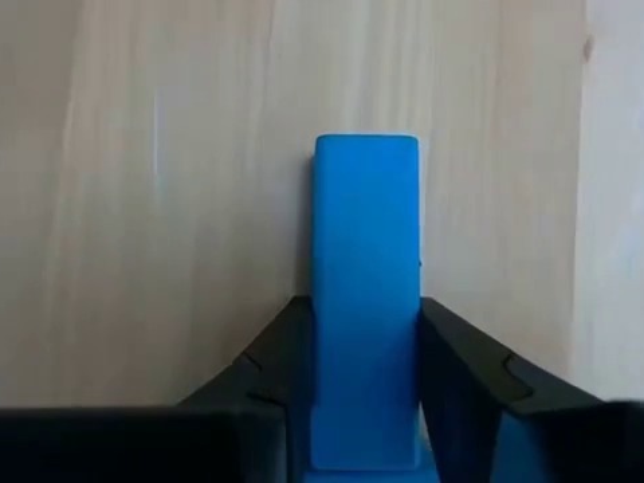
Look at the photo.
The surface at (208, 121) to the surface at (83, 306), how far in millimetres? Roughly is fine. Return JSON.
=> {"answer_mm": 51}
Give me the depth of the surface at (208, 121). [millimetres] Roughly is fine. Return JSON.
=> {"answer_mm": 103}
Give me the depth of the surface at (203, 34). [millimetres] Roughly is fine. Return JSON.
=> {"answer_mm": 103}
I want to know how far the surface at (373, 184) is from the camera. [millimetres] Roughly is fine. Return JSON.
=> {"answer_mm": 98}
